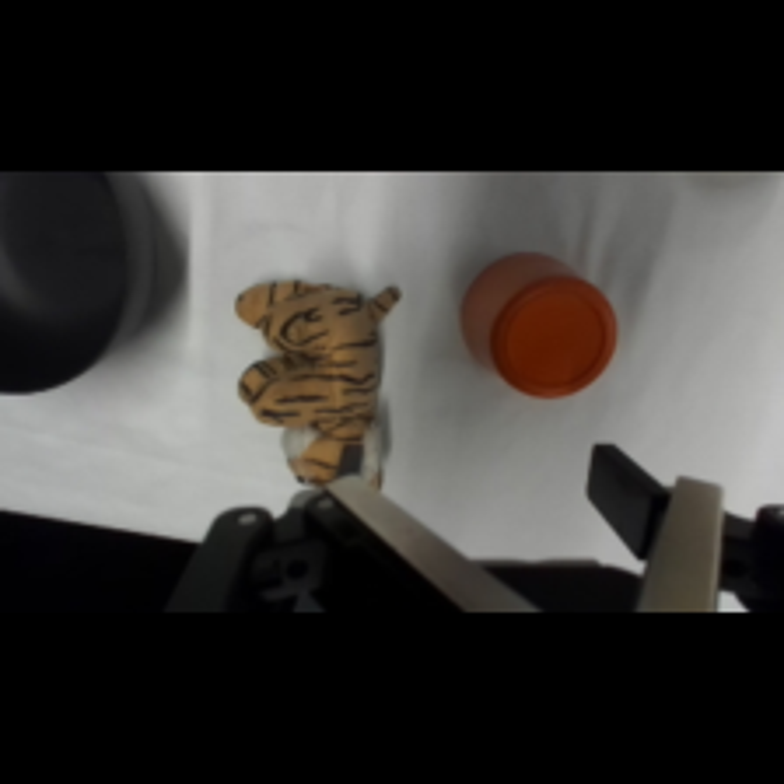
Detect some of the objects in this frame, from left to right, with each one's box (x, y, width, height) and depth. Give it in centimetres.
- black bowl: [0, 172, 154, 224]; 28.3 cm
- tiger plush toy: [238, 280, 161, 206]; 23.3 cm
- orange plastic cup: [462, 252, 154, 147]; 19.4 cm

